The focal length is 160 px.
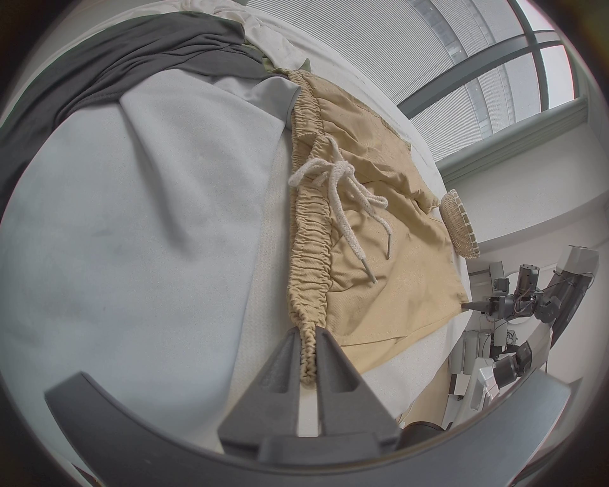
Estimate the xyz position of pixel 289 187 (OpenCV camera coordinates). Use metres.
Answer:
(-0.013, -0.049, 0.136)

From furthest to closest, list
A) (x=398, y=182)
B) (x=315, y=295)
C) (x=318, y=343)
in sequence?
(x=398, y=182), (x=315, y=295), (x=318, y=343)

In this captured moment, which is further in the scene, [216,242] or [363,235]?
[363,235]

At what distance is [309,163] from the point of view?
11.4cm

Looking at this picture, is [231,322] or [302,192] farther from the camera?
[302,192]

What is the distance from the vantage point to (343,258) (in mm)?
121

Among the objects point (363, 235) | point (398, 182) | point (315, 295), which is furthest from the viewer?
point (398, 182)

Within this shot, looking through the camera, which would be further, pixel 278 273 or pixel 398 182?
pixel 398 182

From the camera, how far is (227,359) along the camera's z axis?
0.07m

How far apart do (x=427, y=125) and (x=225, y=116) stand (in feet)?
5.62

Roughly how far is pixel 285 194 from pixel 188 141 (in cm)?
8.1

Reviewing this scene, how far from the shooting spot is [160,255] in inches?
2.50

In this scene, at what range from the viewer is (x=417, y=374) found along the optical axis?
0.600 feet

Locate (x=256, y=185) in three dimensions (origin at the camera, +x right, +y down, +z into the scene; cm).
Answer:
(-3.4, -4.1, 10.9)

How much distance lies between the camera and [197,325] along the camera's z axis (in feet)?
0.21

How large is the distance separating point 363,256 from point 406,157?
0.38 meters

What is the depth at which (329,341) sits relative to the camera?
0.07 m

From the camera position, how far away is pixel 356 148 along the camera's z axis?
6.35 inches

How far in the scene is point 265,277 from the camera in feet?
0.35

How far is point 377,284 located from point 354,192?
8.6 cm

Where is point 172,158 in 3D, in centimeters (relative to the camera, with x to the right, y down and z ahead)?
(-7.3, -4.7, 6.8)

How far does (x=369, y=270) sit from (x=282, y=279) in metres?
0.07

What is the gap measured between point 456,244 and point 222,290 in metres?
0.65
